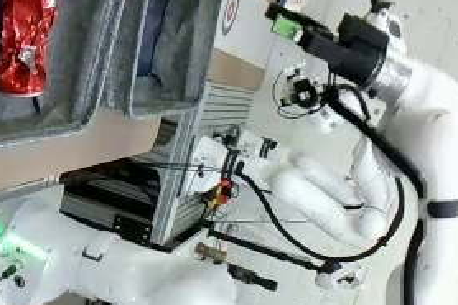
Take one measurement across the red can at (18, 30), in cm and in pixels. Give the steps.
Actual size ≈ 4.7 cm
Edges: (1, 28), (49, 34)
Size in pixels = √((49 − 1)² + (34 − 28)²) = 48 px
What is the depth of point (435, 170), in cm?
75.3
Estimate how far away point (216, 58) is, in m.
2.027
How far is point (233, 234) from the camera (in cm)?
285.9
